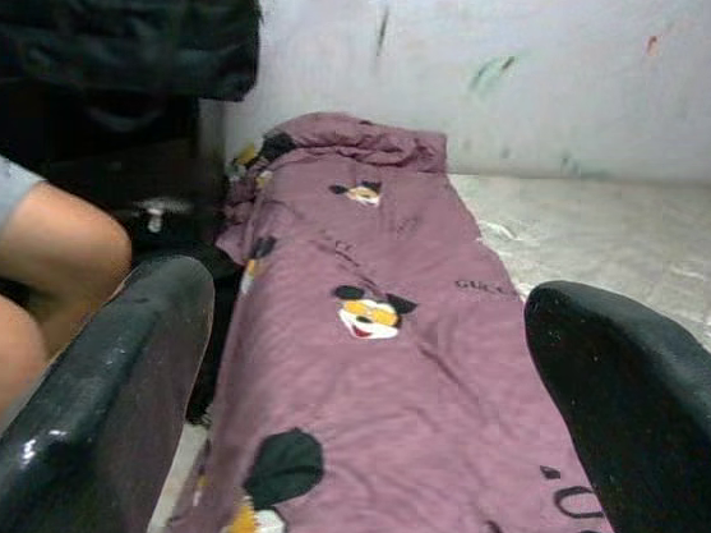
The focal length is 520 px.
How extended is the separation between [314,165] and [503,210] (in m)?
0.473

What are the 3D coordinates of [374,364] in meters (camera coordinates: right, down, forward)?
(0.024, 0.129, 0.687)

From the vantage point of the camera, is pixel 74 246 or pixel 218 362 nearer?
pixel 74 246

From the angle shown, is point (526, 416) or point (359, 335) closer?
point (526, 416)

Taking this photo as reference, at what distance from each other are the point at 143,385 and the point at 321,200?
1074 millimetres

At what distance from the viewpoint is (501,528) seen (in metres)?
0.432

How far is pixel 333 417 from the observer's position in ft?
1.947

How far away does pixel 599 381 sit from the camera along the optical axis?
0.267 feet

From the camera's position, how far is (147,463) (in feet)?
0.236

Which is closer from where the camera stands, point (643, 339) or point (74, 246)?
point (643, 339)

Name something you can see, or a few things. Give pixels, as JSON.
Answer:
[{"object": "white wall", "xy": [489, 31]}]

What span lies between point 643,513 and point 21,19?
1.057 m

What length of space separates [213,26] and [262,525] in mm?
786

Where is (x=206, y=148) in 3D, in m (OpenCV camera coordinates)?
(-0.312, -0.245, 1.067)

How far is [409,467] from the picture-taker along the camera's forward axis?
540 millimetres

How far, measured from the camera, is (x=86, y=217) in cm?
69.6

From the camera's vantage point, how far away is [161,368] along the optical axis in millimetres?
74

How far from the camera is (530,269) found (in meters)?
1.002
